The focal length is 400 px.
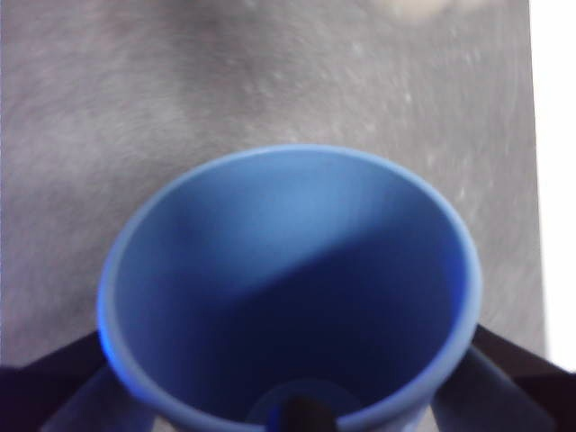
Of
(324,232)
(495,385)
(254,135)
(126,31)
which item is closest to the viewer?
(495,385)

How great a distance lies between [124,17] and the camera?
0.20 m

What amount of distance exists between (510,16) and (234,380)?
2.003 feet

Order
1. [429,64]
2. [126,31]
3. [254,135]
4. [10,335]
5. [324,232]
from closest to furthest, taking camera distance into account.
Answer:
[324,232] → [10,335] → [126,31] → [254,135] → [429,64]

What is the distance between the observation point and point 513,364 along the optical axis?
7.4 centimetres

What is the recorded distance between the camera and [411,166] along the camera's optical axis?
39.7cm

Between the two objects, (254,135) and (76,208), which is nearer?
(76,208)

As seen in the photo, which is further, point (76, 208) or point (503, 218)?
point (503, 218)

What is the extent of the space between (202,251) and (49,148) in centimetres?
11.6

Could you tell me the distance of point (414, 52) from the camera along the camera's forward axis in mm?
387

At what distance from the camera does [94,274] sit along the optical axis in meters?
0.20

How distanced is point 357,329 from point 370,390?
0.074ft

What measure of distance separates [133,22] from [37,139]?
2.90 inches

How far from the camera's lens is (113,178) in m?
0.20

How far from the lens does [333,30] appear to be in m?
0.30

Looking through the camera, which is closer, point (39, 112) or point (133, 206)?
point (39, 112)

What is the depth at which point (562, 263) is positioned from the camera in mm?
704

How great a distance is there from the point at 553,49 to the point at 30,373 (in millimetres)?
733

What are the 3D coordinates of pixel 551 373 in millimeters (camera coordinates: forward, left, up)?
(69, -44, -27)

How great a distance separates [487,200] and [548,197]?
22.0 centimetres

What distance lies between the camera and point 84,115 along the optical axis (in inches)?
7.38

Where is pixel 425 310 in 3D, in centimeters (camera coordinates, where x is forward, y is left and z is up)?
(9.7, -3.1, -2.3)

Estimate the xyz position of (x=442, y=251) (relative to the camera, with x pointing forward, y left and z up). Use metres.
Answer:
(0.088, -0.032, -0.008)
